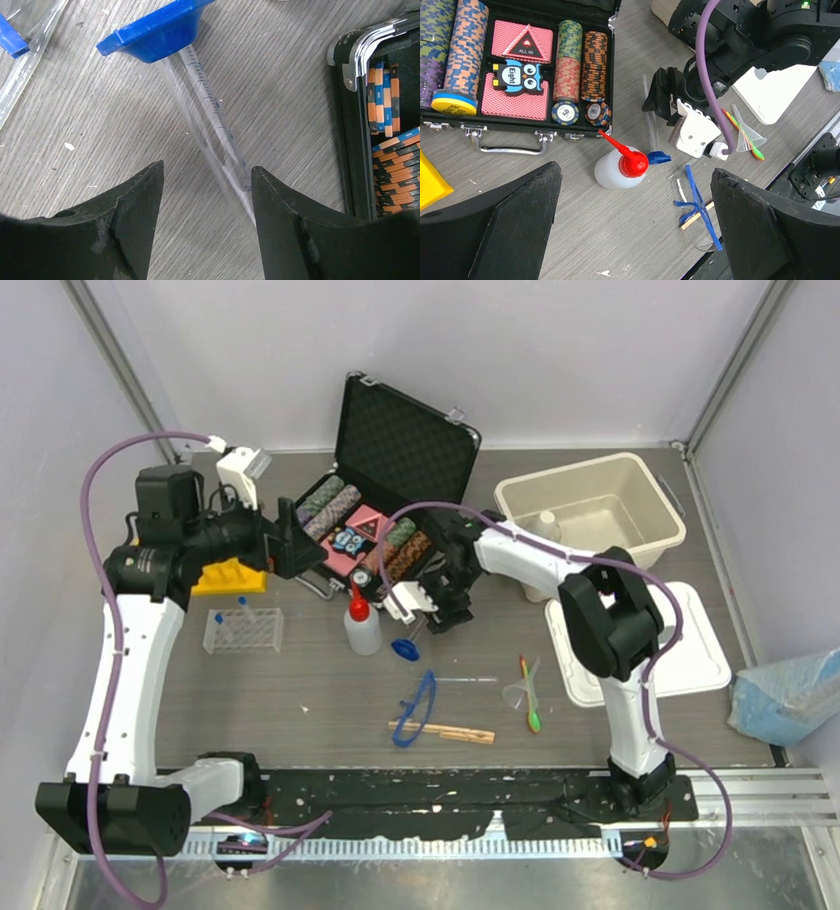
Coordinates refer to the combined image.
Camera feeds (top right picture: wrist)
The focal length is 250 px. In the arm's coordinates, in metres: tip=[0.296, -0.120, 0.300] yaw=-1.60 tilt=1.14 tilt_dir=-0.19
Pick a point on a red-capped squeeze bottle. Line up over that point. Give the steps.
Red-capped squeeze bottle: pixel (612, 172)
Going straight down, the gripper lands at: (581, 191)
Gap right in the picture ≈ 0.027 m
Gap up in the picture ≈ 0.021 m
Picture right, in the arm's axes = (cos(yaw), sin(yaw)) = (cos(-1.60), sin(-1.60)) = (-0.029, -1.000)
Picture up, in the arm's axes = (-sin(yaw), cos(yaw)) = (1.000, -0.029)
Move = gap right · picture right + gap up · picture up = 0.027 · (-0.029, -1.000) + 0.021 · (1.000, -0.029) = (0.020, -0.028) m
Target = tip + move = (0.296, -0.120) + (0.020, -0.028) = (0.316, -0.148) m
Length of the move = √(0.020² + (-0.028)²) = 0.034 m
Lined up to begin with (within 0.02 m)? 0.034 ≥ 0.02, so no
